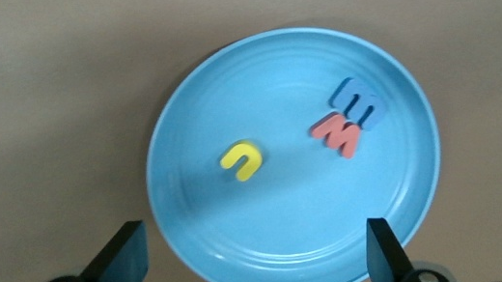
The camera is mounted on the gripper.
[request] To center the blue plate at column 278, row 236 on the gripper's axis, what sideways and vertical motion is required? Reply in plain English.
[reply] It's 0.9 centimetres right and 6.3 centimetres down.
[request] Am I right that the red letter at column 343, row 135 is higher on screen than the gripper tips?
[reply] Yes.
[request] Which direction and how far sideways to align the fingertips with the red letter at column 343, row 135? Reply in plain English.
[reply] Probably 5.4 centimetres right.
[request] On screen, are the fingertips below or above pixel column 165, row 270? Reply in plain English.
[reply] In the picture, the fingertips are above pixel column 165, row 270.
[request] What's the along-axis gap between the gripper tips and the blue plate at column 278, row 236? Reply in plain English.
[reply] Around 10.7 centimetres forward.
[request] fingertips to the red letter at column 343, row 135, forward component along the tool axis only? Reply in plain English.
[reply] 9.9 centimetres in the pointing direction.
